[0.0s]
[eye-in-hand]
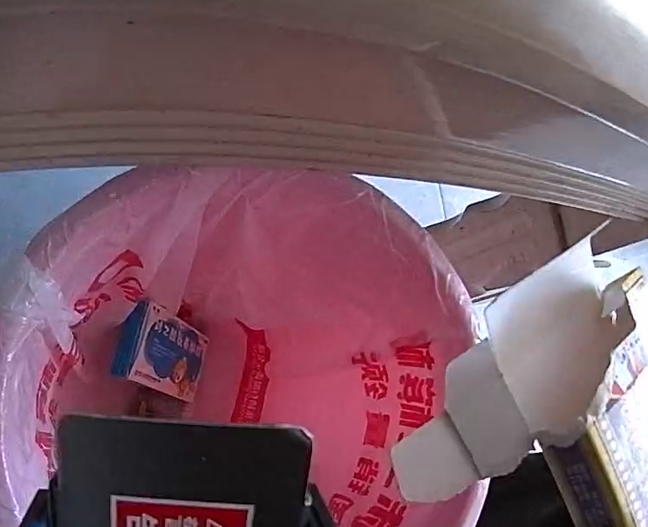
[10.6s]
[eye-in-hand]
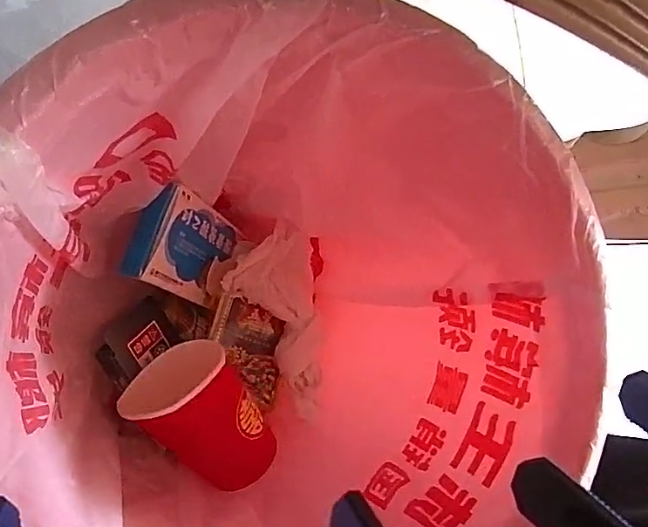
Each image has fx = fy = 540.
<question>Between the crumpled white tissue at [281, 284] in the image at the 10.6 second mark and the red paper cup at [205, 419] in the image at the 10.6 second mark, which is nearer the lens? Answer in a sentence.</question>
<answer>For the red paper cup at [205, 419] in the image at the 10.6 second mark versus the crumpled white tissue at [281, 284] in the image at the 10.6 second mark, closer to the camera is the red paper cup.</answer>
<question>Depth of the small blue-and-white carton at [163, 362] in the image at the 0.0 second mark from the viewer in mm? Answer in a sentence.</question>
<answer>The camera sees the small blue-and-white carton at [163, 362] in the image at the 0.0 second mark at a depth of 397 millimetres.</answer>
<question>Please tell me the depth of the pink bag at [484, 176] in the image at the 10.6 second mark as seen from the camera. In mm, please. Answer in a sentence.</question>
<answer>The distance between the lens and the pink bag at [484, 176] in the image at the 10.6 second mark is 219 millimetres.</answer>
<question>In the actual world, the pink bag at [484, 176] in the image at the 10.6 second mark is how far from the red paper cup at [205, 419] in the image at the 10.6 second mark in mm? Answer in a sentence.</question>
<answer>The direct distance between the pink bag at [484, 176] in the image at the 10.6 second mark and the red paper cup at [205, 419] in the image at the 10.6 second mark works out to 200 millimetres.</answer>
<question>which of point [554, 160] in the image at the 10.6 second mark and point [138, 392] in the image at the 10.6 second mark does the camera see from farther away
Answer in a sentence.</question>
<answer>Ranking point [554, 160] in the image at the 10.6 second mark and point [138, 392] in the image at the 10.6 second mark by depth, the farther comes out as point [138, 392] in the image at the 10.6 second mark.</answer>
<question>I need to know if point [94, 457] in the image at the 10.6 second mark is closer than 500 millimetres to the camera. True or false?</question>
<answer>True</answer>
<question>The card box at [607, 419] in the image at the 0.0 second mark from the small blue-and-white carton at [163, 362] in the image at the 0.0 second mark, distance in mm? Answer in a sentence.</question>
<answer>The Euclidean distance from the card box at [607, 419] in the image at the 0.0 second mark to the small blue-and-white carton at [163, 362] in the image at the 0.0 second mark measures 345 millimetres.</answer>
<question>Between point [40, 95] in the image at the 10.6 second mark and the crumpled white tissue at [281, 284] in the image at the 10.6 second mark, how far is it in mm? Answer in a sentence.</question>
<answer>From the crumpled white tissue at [281, 284] in the image at the 10.6 second mark to point [40, 95] in the image at the 10.6 second mark it is 247 millimetres.</answer>
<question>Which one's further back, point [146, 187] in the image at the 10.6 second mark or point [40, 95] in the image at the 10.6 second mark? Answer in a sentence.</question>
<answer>Of point [146, 187] in the image at the 10.6 second mark and point [40, 95] in the image at the 10.6 second mark, the more remote from the camera is point [146, 187] in the image at the 10.6 second mark.</answer>
